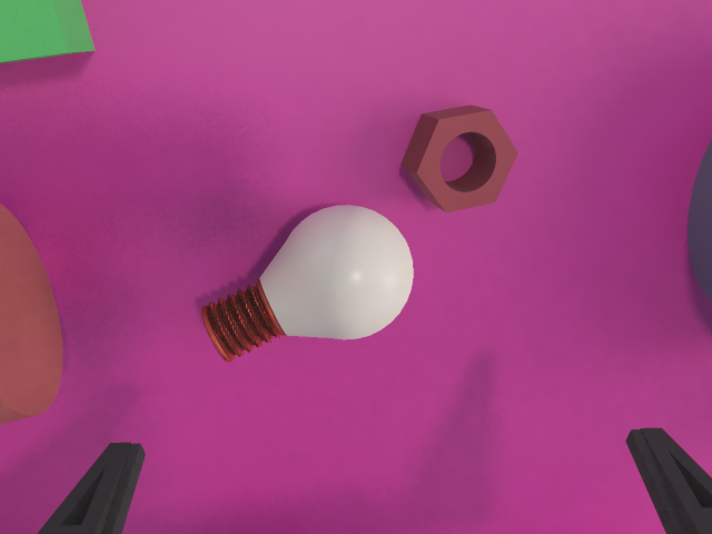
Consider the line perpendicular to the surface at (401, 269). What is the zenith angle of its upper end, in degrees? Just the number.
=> 43
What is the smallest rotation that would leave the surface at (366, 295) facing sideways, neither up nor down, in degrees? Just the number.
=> 86
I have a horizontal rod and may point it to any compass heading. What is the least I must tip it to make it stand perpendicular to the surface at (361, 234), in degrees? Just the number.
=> 37
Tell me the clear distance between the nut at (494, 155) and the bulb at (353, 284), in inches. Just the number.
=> 0.5
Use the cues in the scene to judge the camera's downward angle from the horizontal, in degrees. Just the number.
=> 65
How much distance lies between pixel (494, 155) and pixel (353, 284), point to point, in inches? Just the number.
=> 2.2
